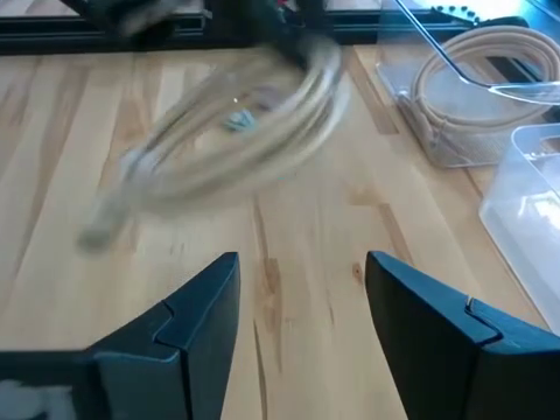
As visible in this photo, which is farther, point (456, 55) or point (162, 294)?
point (456, 55)

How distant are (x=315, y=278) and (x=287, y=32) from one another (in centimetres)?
17.5

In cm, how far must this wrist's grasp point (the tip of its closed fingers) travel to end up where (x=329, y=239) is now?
20.7

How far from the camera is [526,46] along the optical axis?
14.97 inches

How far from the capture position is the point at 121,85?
0.448 m

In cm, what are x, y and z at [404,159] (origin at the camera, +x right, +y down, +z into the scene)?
(12.6, -5.1, 38.4)

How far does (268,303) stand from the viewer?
0.274 m

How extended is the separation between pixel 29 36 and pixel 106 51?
96mm

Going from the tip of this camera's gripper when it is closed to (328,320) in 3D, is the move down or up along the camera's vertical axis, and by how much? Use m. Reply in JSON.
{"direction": "down", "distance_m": 0.060}

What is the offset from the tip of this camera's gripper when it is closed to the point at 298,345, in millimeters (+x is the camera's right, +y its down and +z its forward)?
(3, 73, 146)

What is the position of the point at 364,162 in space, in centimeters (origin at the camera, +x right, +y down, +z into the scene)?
(8.4, -4.7, 37.7)

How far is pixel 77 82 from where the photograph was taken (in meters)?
0.450

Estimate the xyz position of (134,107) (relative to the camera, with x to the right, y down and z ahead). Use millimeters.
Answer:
(-163, -114, 420)

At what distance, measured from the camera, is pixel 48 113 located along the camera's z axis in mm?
407

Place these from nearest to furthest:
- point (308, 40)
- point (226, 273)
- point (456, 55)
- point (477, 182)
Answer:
point (226, 273)
point (308, 40)
point (477, 182)
point (456, 55)

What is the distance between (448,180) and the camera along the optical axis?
1.202 ft

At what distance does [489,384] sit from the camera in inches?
2.28

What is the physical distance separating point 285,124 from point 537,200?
0.713 ft

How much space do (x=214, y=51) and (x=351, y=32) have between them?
19.4cm

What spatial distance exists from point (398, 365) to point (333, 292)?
197mm

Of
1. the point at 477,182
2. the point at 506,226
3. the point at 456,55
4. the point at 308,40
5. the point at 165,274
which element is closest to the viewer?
the point at 308,40

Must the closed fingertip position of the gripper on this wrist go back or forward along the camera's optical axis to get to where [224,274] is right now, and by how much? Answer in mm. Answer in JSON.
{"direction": "back", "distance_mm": 21}

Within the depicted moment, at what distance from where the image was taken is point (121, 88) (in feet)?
1.459

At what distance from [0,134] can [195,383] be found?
433 millimetres

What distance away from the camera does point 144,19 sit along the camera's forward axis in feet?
0.634

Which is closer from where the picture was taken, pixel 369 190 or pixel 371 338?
pixel 371 338
